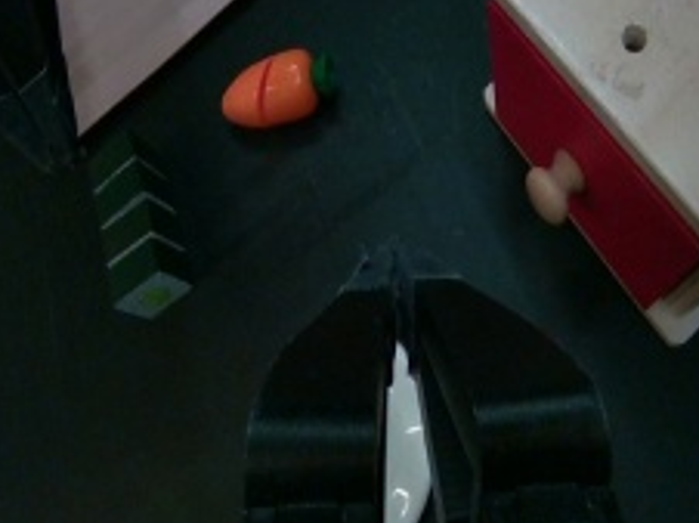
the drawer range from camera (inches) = 7.2
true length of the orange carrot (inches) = 3.1
